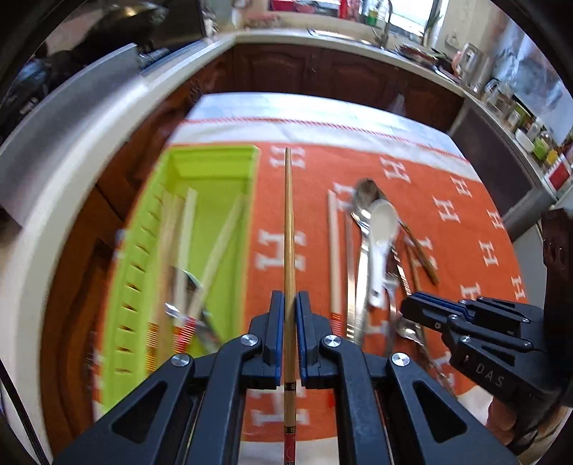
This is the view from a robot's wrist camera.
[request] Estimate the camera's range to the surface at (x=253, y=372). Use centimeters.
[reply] about 6.4 cm
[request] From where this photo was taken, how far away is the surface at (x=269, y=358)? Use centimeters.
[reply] about 7.0 cm
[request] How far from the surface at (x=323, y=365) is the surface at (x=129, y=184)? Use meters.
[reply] about 0.379 m
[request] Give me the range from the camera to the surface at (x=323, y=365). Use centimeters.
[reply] about 6.9 cm
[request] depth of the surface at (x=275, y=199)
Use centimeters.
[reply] about 26.1 cm
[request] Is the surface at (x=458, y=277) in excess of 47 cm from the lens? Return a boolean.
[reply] false
